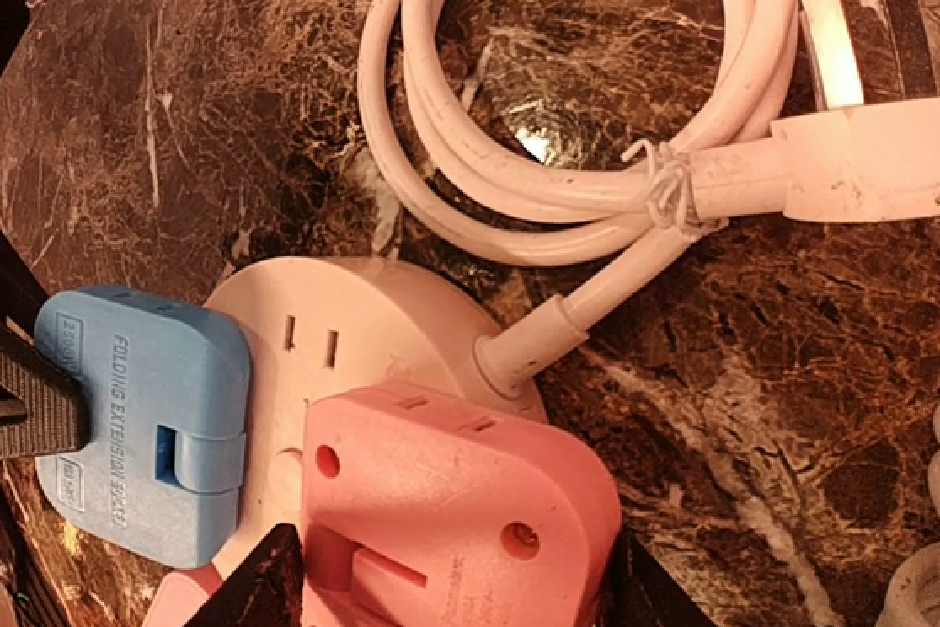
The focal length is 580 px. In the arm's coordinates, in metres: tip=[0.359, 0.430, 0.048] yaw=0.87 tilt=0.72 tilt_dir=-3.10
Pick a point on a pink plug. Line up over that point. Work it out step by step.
Pink plug: pixel (462, 494)
Going straight down, the gripper lands at: (448, 552)
Error right in the image: about 0.011 m
Error up in the image: about 0.017 m
Image right, in the arm's axes = (cos(yaw), sin(yaw)) = (cos(0.87), sin(0.87)) = (0.645, 0.764)
Image up, in the arm's axes = (-sin(yaw), cos(yaw)) = (-0.764, 0.645)
Move = error right * image right + error up * image up = 0.011 * (0.645, 0.764) + 0.017 * (-0.764, 0.645) = (-0.006, 0.019) m
New position = tip + move = (0.359, 0.430) + (-0.006, 0.019) = (0.353, 0.449) m
Length of the move = sqrt((-0.006)^2 + 0.019^2) = 0.01992 m
Lined up already (within 0.02 m)? 0.01992 < 0.02, so yes
